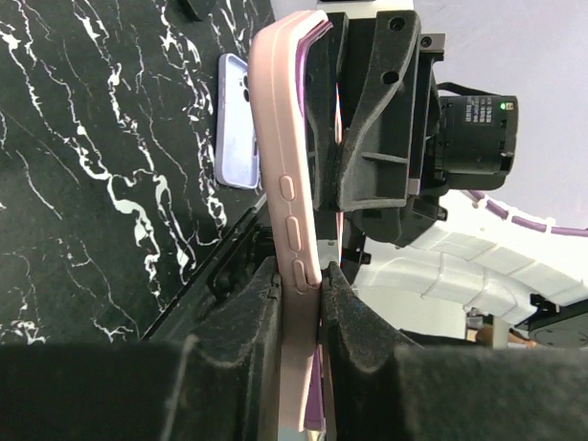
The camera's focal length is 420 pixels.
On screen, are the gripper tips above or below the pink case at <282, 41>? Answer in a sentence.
The gripper tips appear below the pink case at <282, 41> in the image.

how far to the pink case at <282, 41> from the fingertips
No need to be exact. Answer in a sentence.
The separation between the fingertips and the pink case at <282, 41> measures 8 cm.

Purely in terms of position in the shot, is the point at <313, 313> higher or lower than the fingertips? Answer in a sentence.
The point at <313, 313> is lower in the shot.

